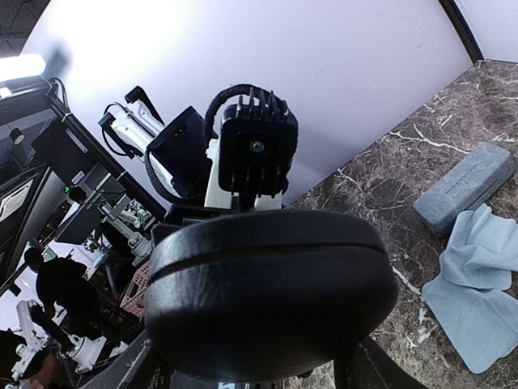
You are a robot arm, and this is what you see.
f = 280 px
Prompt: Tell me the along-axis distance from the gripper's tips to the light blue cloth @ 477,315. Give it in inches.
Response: 2.6 inches.

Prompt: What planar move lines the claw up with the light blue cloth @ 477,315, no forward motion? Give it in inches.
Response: Right by 9.1 inches, down by 4.3 inches.

